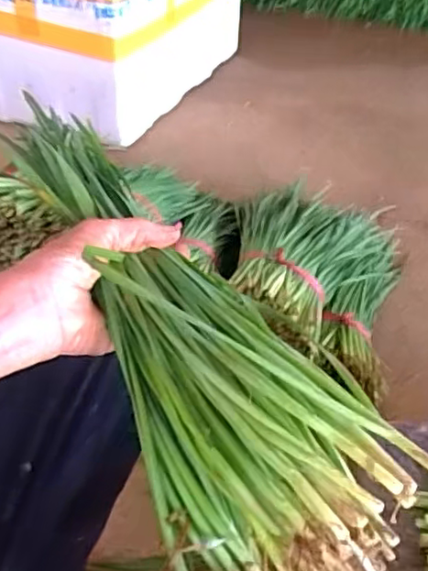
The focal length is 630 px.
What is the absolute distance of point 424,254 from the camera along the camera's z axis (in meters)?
1.128

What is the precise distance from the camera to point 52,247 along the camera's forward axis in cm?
38.2

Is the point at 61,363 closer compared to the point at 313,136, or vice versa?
the point at 61,363

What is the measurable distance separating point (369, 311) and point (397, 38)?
1.426 metres

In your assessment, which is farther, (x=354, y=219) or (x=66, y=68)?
(x=66, y=68)

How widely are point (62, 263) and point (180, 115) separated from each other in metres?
1.197

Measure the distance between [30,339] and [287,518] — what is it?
17.4 cm

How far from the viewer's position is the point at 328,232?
37.39 inches

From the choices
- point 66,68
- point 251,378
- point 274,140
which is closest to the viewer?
point 251,378

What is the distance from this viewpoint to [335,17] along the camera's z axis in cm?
209.4

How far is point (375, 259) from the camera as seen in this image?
1011 millimetres

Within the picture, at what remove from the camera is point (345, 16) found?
6.927 feet

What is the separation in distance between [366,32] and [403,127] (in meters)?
0.712

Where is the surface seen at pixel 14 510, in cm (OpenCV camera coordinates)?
(-13.0, 14.6, 42.3)

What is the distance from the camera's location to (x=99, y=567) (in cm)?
69.8

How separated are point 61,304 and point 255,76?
1.491 metres

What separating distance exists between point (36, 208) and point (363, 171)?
79.2 centimetres

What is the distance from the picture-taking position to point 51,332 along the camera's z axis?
370 mm

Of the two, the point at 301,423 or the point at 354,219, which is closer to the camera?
the point at 301,423

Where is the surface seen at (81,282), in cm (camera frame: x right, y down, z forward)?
(-8.0, -0.2, 38.4)

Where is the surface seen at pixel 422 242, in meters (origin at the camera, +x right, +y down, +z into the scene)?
(0.383, -0.079, 1.148)

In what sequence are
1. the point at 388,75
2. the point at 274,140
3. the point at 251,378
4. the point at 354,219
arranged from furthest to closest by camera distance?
the point at 388,75
the point at 274,140
the point at 354,219
the point at 251,378

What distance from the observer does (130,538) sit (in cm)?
73.2
